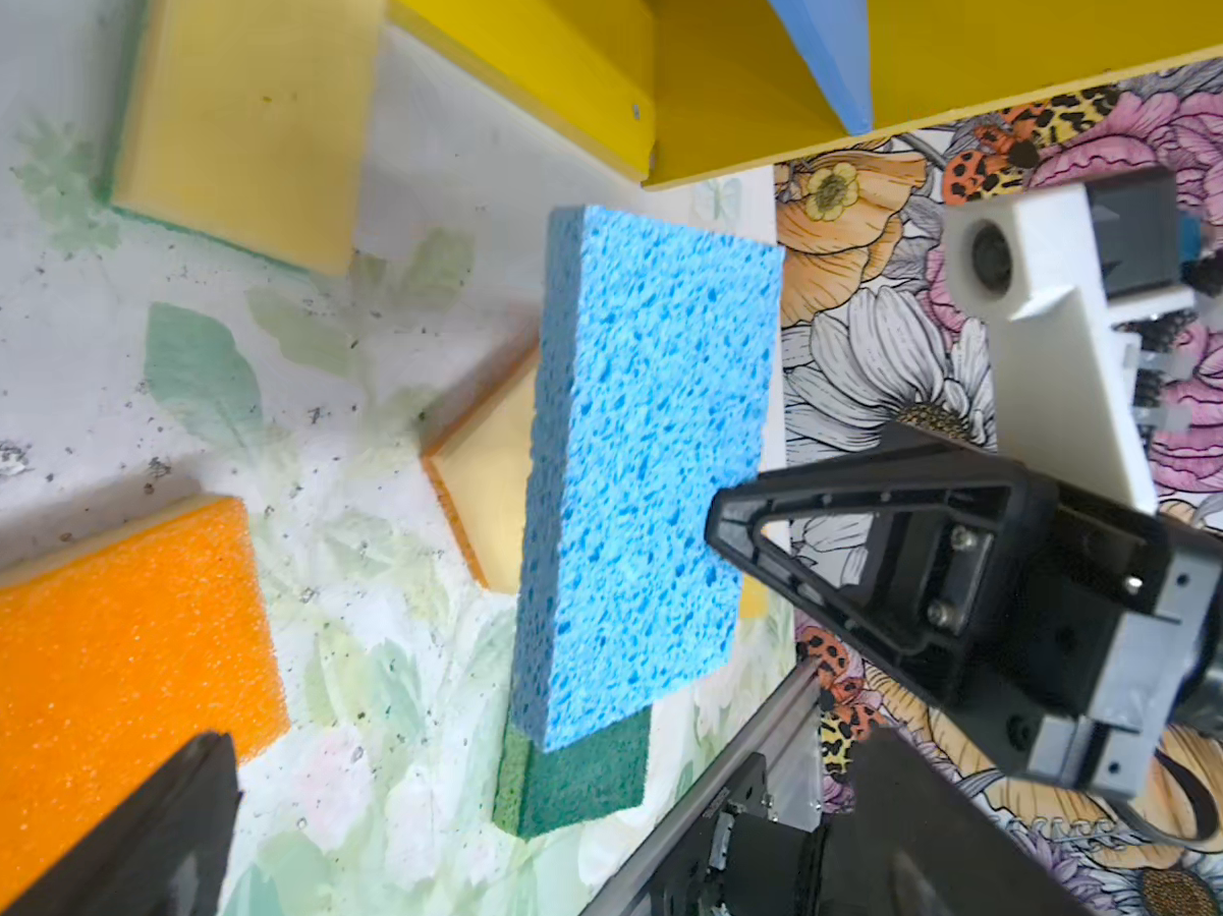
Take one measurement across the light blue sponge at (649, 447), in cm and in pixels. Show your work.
True size ≈ 12.0 cm
Edge pixels: (627, 719), (668, 223)
Size in pixels = √((668 - 627)² + (719 - 223)²) = 498 px
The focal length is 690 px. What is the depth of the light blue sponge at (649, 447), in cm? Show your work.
Distance = focal length · true size / size in pixels = 690 · 12.0 / 498 = 16.6 cm
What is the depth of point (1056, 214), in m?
0.18
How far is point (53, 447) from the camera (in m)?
0.18
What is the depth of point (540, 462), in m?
0.16
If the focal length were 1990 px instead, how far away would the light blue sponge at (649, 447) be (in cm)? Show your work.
Distance = focal length · true size / size in pixels = 1990 · 12.0 / 498 = 48.0 cm
